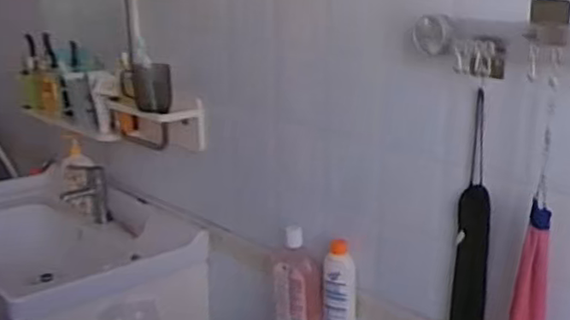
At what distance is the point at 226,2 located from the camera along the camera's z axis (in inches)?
57.89

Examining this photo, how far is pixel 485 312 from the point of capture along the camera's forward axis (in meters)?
1.098

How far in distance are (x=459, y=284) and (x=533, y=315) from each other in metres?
0.170

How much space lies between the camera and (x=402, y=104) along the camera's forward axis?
3.807ft

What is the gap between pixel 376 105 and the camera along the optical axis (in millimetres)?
1218

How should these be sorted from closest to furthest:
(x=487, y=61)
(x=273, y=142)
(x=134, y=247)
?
(x=487, y=61)
(x=273, y=142)
(x=134, y=247)

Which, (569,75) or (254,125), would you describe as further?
(254,125)

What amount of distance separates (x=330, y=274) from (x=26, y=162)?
5.611 feet

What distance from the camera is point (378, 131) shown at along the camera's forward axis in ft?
4.013

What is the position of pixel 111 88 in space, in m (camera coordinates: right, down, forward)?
(-0.401, -0.168, 1.709)

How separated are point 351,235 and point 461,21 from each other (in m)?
0.502

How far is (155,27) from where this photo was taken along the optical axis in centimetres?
162.4

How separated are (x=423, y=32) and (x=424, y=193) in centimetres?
28.6

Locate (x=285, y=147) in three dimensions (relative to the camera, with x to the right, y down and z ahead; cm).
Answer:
(0.6, -2.6, 144.3)

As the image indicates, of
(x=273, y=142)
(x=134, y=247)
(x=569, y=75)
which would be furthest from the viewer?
(x=134, y=247)

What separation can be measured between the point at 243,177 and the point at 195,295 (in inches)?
12.42

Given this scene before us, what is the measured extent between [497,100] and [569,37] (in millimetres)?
159

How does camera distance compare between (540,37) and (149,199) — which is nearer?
(540,37)

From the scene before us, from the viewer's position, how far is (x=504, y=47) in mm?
972

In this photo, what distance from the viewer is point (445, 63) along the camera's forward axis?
1049mm

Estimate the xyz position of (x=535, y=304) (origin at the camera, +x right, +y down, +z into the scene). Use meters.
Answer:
(0.375, 0.218, 0.969)

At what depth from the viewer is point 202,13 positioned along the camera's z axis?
1541mm
